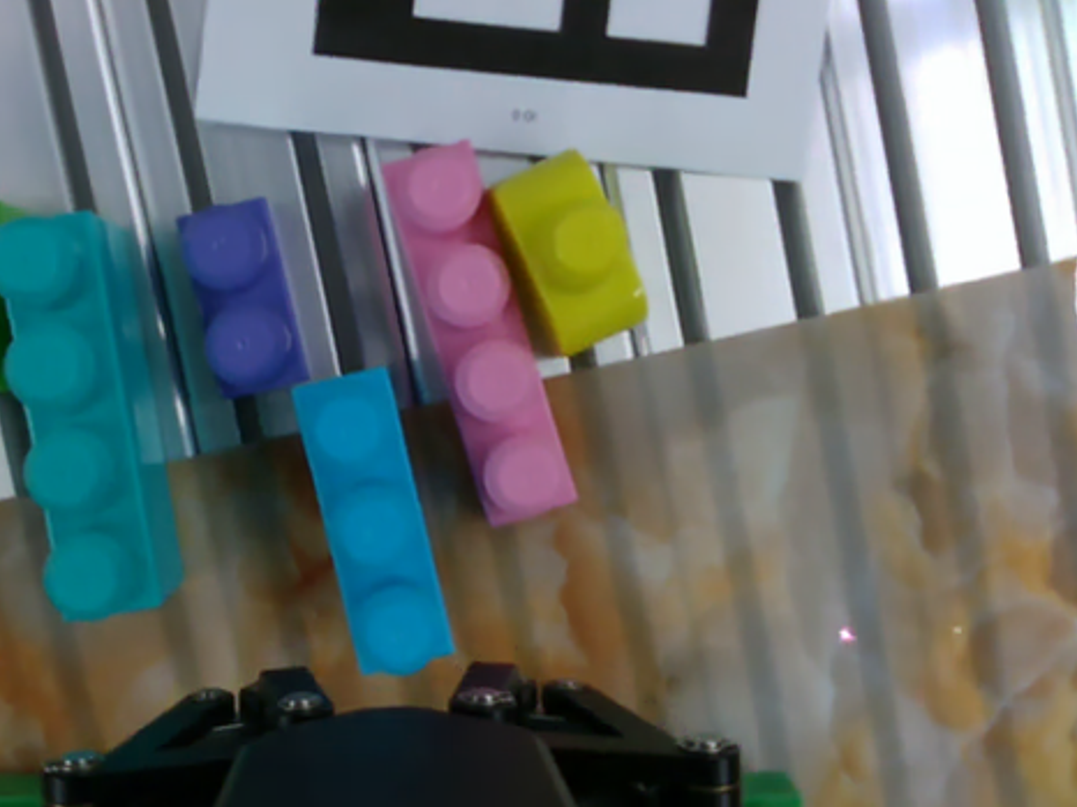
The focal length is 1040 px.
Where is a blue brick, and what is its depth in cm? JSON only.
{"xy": [345, 405], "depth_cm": 31.4}
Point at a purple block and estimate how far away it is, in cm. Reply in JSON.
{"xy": [232, 250], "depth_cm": 32.8}
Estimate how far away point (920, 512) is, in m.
0.370
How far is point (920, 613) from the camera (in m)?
0.372
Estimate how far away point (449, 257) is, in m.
0.328
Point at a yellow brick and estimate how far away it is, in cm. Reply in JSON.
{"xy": [560, 220], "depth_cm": 31.2}
